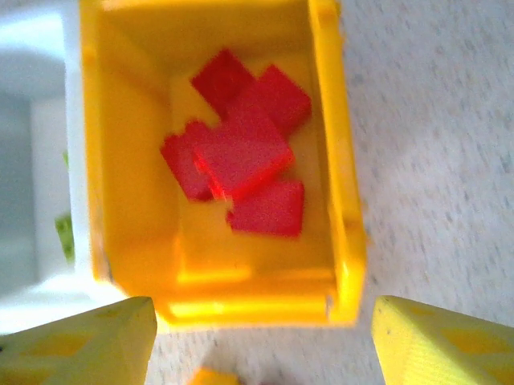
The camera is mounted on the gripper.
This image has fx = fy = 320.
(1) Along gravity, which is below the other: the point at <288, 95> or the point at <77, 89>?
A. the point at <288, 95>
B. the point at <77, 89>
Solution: A
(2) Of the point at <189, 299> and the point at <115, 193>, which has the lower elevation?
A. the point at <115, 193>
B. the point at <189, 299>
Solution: B
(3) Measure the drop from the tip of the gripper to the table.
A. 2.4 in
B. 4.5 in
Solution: B
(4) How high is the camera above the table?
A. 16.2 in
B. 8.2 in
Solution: B
